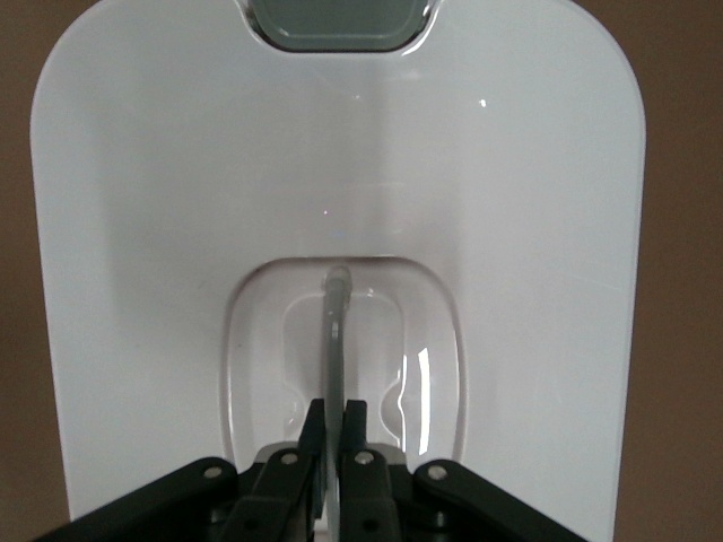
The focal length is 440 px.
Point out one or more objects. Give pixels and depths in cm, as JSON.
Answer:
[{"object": "lid", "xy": [170, 226], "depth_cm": 16.4}]

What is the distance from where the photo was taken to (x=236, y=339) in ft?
0.565

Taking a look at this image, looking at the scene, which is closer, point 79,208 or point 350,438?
point 350,438

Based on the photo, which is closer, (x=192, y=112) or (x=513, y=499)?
(x=513, y=499)

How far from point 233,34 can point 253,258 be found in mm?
78

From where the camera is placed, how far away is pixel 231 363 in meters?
0.174

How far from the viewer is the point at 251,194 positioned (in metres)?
0.162

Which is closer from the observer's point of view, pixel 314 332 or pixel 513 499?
pixel 513 499

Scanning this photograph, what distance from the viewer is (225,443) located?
17.8 cm

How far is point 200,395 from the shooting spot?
0.571ft

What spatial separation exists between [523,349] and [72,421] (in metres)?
0.180

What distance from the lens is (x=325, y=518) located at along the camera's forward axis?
14.4 centimetres

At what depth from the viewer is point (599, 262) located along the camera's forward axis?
165mm

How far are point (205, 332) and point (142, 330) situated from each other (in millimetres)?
23

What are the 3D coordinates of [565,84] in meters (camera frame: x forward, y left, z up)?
(0.155, -0.072, 0.069)

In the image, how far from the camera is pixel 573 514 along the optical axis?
0.179 m

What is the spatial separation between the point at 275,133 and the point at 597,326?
14.1 centimetres

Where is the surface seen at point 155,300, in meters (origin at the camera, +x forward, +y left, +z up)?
(0.168, 0.081, -0.010)
